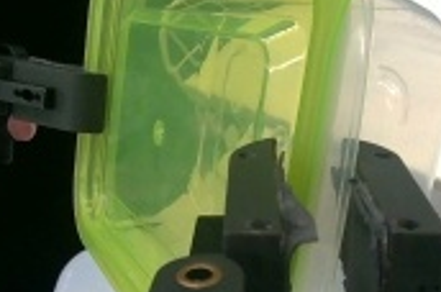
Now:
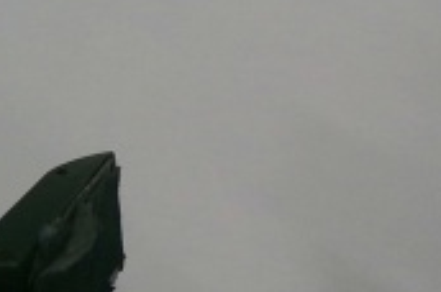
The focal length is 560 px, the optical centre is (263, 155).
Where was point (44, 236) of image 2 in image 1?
on the gripper
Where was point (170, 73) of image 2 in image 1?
out of view
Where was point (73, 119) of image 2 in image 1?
out of view
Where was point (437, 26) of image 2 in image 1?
out of view
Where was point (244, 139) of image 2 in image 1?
out of view
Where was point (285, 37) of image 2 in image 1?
out of view
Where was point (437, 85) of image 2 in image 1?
out of view
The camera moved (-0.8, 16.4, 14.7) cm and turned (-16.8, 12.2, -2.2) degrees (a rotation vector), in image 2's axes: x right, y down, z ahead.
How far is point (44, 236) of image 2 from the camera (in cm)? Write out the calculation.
Same point in image 1: it moves with the camera, so can't triangulate
Estimated depth ≈ 7.0 cm
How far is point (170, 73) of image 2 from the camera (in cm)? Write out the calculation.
Same point in image 1: out of view, so can't triangulate
Estimated depth ≈ 25.2 cm
